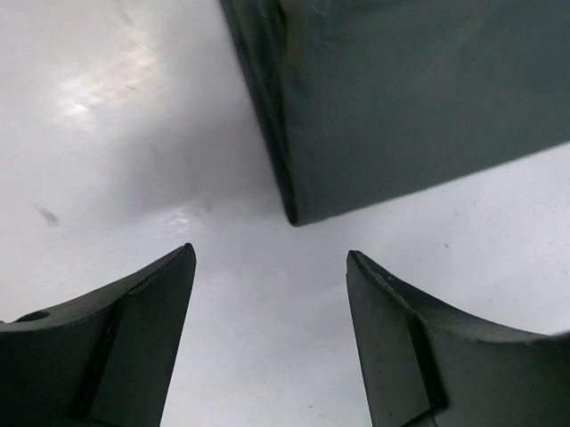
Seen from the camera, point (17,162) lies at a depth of one hundred sixty-two millimetres.
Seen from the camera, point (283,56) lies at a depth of one hundred sixty-seven millimetres.
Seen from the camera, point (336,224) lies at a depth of two hundred fifteen millimetres.
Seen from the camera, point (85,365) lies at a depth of sixty-nine millimetres.
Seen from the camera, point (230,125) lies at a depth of one hundred seventy-eight millimetres.
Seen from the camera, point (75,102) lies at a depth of one hundred fifty-nine millimetres.
